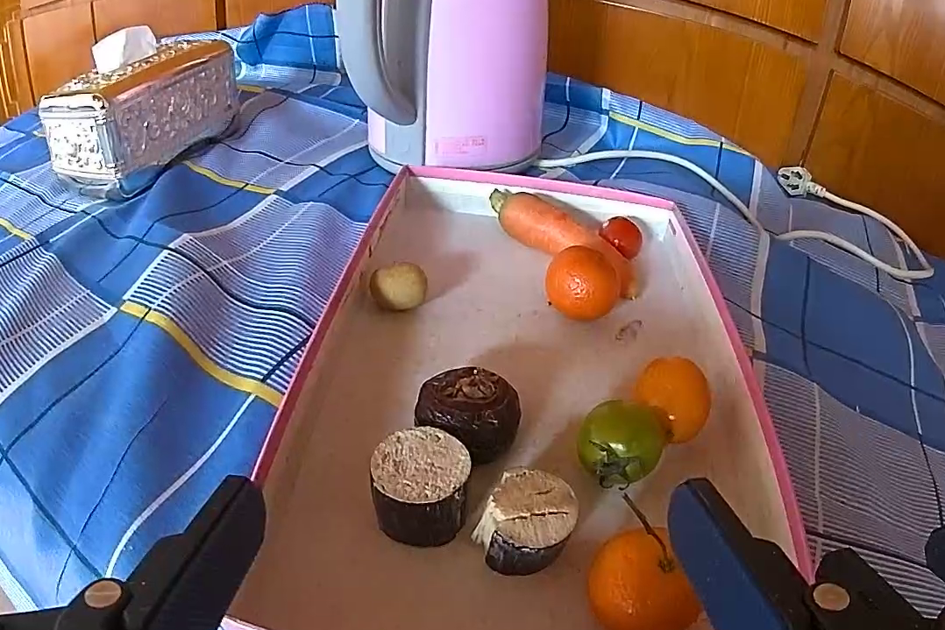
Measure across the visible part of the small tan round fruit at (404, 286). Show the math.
Physical size ~ 2.9 cm
Opposite edges: (369, 286), (427, 286)
Size in the image = 427 - 369 = 58 px
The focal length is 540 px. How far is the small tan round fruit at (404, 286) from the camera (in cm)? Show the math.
Distance = focal length * physical size / size in the image = 540 * 2.9 / 58 = 27.0 cm
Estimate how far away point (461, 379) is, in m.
0.210
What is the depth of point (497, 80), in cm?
35.2
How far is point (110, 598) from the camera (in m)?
0.063
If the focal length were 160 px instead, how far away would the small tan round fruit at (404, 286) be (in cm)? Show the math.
Distance = focal length * physical size / size in the image = 160 * 2.9 / 58 = 8.0 cm
